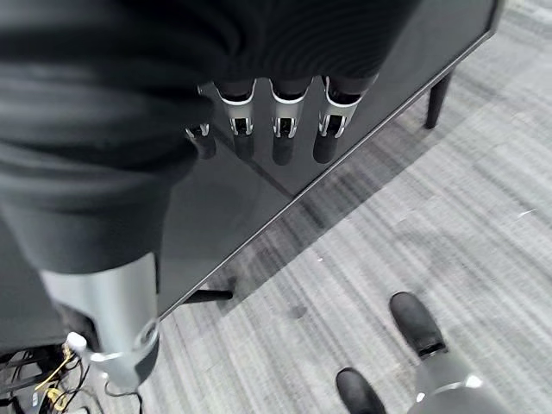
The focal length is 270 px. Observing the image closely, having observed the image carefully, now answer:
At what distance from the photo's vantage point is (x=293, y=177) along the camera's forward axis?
39.7 centimetres

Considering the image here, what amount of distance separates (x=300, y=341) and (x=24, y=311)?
1.687 feet

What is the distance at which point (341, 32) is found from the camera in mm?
69

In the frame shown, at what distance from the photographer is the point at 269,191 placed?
38.7 centimetres

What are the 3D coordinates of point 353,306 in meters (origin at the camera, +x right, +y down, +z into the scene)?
(0.201, 0.190, 0.607)

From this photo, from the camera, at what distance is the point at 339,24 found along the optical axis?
6.6 cm

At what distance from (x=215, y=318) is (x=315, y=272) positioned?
0.309 meters

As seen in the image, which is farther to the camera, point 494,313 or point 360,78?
point 494,313

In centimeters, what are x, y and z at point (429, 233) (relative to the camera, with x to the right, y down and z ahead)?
(35.3, 2.7, 58.2)

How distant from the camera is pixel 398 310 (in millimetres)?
552

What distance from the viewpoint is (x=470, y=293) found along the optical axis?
1.729ft

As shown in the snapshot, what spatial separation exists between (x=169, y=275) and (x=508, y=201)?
2.137 feet

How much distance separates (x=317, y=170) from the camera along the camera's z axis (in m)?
0.420

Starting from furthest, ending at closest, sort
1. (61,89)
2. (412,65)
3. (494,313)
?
(494,313) > (412,65) > (61,89)

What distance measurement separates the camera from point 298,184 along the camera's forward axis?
16.44 inches

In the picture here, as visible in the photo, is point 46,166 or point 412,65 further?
point 412,65

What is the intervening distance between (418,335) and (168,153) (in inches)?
23.66

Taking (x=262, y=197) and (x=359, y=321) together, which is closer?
(x=262, y=197)

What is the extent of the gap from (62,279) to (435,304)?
2.096ft

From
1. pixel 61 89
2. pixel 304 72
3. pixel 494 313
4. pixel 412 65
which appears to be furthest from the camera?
pixel 494 313

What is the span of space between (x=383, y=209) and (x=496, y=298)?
0.859ft

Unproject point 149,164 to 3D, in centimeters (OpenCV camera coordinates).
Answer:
(-2.4, -1.2, 5.9)

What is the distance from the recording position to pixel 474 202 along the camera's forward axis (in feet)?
1.853
